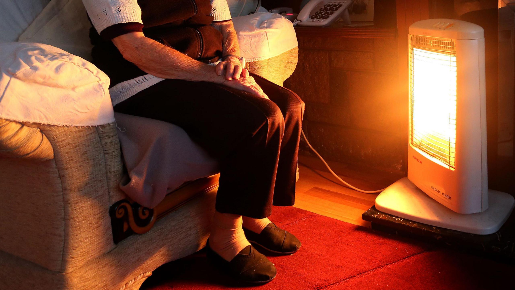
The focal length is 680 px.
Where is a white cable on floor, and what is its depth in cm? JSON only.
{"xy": [333, 172], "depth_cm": 252.0}
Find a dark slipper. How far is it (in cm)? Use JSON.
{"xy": [245, 265], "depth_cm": 185.2}
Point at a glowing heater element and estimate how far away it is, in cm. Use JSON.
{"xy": [433, 99], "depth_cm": 197.3}
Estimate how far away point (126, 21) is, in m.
1.770
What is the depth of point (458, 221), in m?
1.972
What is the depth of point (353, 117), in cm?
263.7
